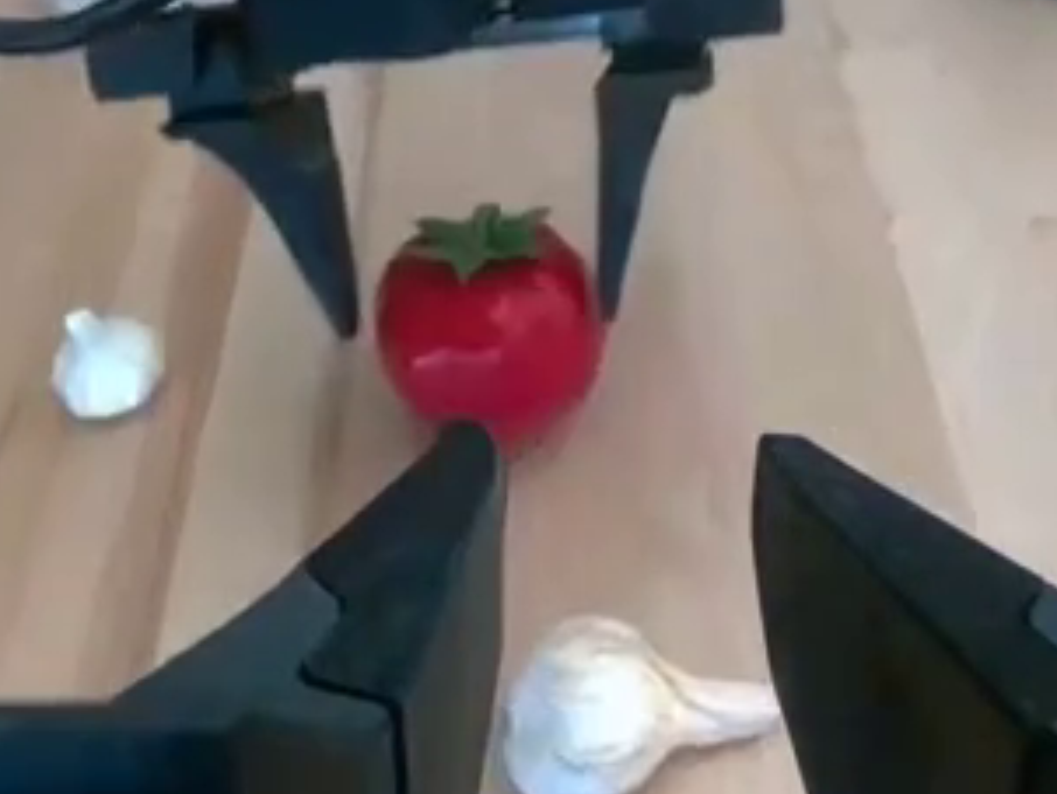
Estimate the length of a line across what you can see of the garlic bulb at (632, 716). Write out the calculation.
True span ≈ 3.8 cm
Opposite edges: (587, 618), (657, 771)
Span in pixels = sqrt((657 - 587)^2 + (771 - 618)^2) = 168 px
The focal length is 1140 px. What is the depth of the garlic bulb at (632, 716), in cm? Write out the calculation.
Distance = focal length * true span / span in pixels = 1140 * 3.8 / 168 = 25.8 cm
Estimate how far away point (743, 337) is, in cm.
37.4
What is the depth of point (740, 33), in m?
0.28
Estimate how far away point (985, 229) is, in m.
0.39
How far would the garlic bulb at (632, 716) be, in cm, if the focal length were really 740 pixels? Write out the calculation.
Distance = focal length * true span / span in pixels = 740 * 3.8 / 168 = 16.7 cm
